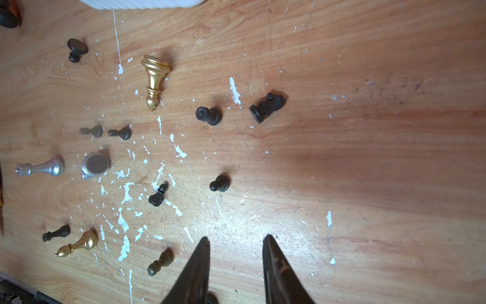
**Looking at the image, is the small black pawn located at (210, 115) situated on the gripper's left or right?**
Left, no doubt.

**how far in front of the tool tip is the gold pawn located at (88, 241), along the approach
In m, please.**
Still 0.101 m.

**How much further along its pointing direction must the tool tip go to reach the level of the small black pawn located at (210, 115)? In m, please.**
Approx. 0.099 m.

**Is the gold pawn located at (88, 241) located at the right of the gripper, in this picture?**
No

**Along the gripper's own up/down axis, how far is the small black pawn located at (210, 115) from the gripper's pointing line? In m, please.**
Target offset 0.040 m up.

